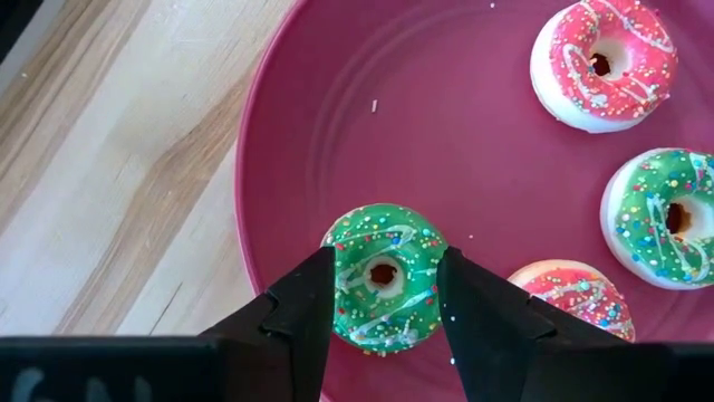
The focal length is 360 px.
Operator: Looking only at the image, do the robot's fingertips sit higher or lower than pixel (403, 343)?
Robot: higher
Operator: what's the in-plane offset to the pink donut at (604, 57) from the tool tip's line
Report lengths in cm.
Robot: 8.1 cm to the right and 6.1 cm up
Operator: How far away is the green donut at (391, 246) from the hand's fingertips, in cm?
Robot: 0.9 cm
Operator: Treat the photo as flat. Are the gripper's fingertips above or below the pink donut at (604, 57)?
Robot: below
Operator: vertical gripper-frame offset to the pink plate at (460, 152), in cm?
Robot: 2.7 cm up
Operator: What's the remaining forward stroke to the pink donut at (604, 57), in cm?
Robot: 4.7 cm
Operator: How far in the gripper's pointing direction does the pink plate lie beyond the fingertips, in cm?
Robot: 4.0 cm
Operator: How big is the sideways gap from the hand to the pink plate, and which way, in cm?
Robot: 2.8 cm to the right
